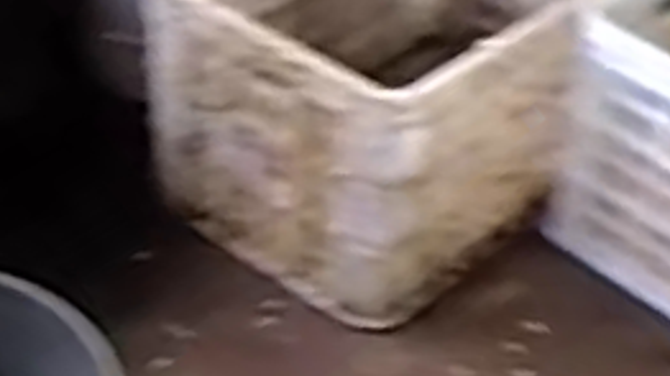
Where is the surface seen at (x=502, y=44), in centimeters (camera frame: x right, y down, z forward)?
(16.3, -13.9, 146.5)

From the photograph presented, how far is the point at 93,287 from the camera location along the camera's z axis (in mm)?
1591

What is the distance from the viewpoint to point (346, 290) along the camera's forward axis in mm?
1567

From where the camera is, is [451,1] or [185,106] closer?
[185,106]

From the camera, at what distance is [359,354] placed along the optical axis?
153.1 centimetres

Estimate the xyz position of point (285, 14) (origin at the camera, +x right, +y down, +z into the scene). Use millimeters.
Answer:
(-60, -210, 1828)

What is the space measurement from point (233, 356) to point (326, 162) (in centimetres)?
22.1

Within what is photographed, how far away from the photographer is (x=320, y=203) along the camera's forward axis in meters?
1.533

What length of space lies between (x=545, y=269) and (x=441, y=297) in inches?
5.44

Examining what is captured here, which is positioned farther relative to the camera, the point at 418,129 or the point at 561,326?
the point at 561,326

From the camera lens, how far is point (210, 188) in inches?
63.71

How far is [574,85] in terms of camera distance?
164.4 centimetres

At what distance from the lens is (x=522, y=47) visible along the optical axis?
4.852ft

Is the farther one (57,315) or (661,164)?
(661,164)

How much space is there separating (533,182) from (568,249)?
107 mm

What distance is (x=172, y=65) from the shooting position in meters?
1.600

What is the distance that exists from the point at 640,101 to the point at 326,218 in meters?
0.339

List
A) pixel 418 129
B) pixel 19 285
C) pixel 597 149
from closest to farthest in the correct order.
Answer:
pixel 19 285
pixel 418 129
pixel 597 149

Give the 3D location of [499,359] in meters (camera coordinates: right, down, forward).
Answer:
(0.166, 0.172, 1.526)

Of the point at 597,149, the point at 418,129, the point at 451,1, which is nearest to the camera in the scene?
the point at 418,129

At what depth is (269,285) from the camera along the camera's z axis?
1614mm

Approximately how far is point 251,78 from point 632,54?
388 millimetres

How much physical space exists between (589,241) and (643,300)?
0.284ft
